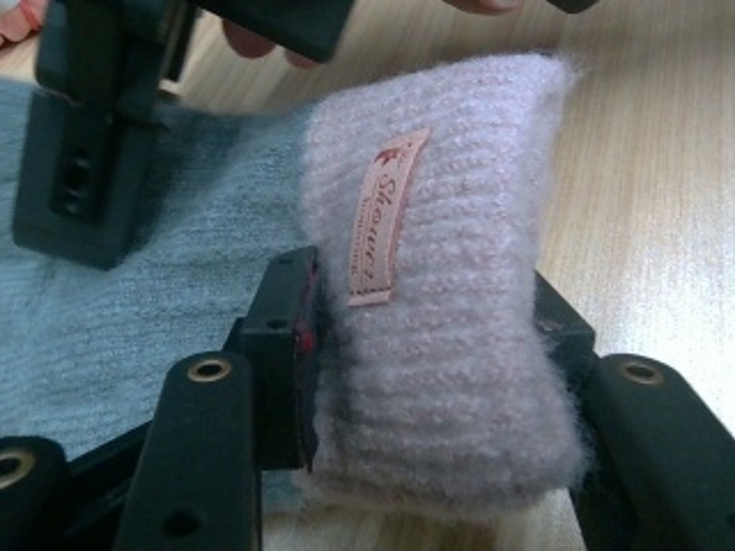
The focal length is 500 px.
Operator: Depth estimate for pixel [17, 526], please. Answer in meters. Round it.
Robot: 0.05
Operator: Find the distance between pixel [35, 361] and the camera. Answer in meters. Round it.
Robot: 0.12
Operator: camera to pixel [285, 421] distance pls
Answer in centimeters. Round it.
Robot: 7
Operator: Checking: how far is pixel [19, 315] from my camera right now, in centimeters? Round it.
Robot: 13
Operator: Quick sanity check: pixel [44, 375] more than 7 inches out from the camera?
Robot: No.
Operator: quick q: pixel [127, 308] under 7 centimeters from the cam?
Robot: No.
